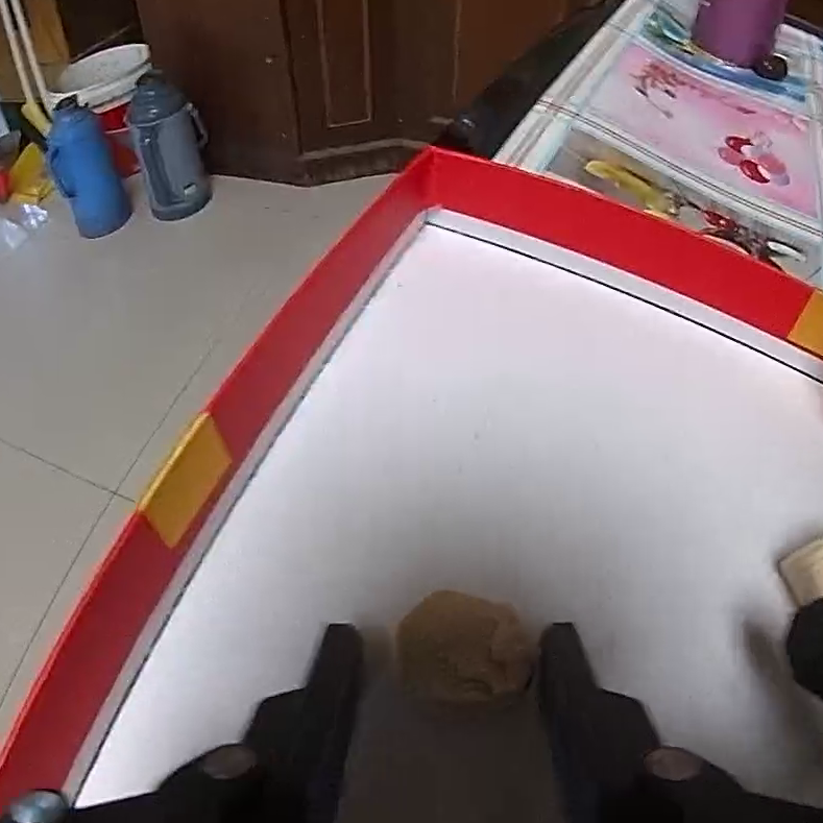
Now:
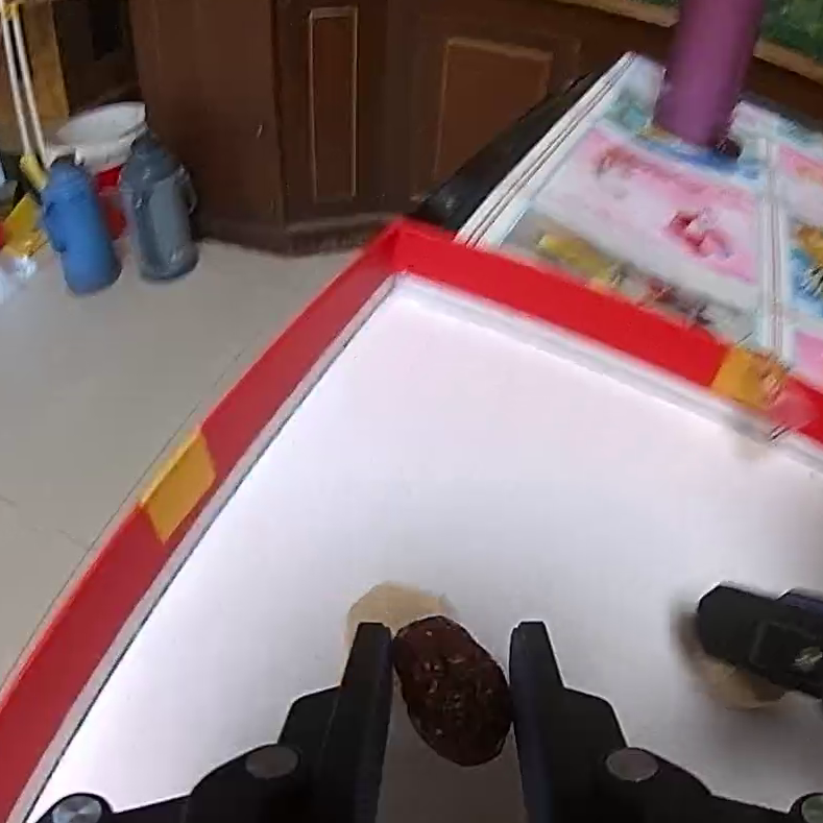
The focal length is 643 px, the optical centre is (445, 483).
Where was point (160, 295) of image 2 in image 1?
[174, 232]
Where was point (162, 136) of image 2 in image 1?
[167, 72]
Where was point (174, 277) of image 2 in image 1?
[188, 214]
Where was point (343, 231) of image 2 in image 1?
[361, 157]
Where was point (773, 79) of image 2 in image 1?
[808, 0]
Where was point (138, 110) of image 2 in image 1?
[140, 49]
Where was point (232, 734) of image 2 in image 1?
hidden
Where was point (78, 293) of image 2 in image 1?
[90, 237]
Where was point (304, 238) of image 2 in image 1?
[319, 166]
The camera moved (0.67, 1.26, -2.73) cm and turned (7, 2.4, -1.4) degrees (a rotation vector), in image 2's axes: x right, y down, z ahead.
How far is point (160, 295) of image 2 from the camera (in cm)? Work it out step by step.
Same point in image 1: (174, 232)
Lens distortion: too large to triangulate
Depth: about 140.9 cm
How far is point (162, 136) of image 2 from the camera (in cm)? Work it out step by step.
Same point in image 1: (167, 72)
Lens distortion: too large to triangulate
Depth: about 132.7 cm
